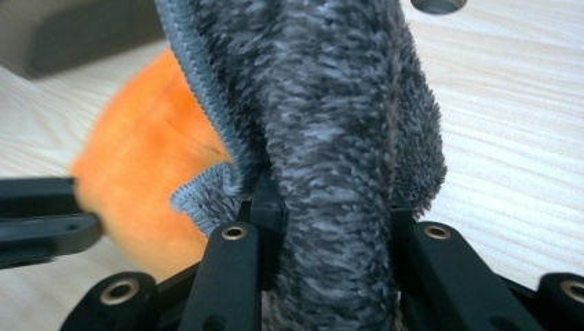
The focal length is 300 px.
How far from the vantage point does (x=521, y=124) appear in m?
0.21

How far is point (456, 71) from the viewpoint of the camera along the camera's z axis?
237mm

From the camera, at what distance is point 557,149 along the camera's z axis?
7.73 inches

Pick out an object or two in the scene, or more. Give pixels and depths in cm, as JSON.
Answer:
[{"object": "orange plush", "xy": [152, 171], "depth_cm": 9.9}, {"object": "cloth", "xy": [331, 104], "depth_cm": 6.7}]

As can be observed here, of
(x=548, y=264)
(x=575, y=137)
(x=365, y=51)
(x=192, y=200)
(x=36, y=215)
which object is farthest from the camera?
(x=575, y=137)

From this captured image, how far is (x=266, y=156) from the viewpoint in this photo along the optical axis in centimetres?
9.3

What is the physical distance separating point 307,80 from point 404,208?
42 millimetres

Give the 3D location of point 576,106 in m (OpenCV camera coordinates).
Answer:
(0.200, -0.042, 0.208)

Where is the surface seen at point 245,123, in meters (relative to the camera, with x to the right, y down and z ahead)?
(-0.013, -0.012, 0.086)

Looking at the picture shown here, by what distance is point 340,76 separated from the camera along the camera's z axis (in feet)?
0.22

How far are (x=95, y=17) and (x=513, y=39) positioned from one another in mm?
432

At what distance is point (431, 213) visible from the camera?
0.19m

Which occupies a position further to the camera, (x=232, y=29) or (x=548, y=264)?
(x=548, y=264)

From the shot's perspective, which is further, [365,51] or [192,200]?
[192,200]

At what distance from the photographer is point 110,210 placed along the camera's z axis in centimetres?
10.5

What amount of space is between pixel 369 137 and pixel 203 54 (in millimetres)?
46

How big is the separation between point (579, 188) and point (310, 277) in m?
0.21

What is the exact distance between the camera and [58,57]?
0.31 meters
